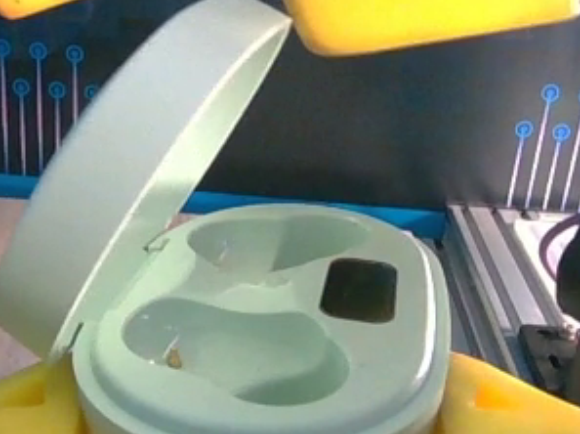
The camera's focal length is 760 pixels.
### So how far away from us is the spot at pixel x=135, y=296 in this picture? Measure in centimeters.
Looks like 8.9 cm.

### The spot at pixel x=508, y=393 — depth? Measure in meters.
It's roughly 0.083 m from the lens.

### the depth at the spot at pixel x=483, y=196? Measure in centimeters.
Somewhere near 78.5 cm.

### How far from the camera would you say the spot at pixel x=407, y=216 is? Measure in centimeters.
I'd say 78.5 cm.

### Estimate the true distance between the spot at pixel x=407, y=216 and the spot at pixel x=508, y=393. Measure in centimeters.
I get 70.9 cm.

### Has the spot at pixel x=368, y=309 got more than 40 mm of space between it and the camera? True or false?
true

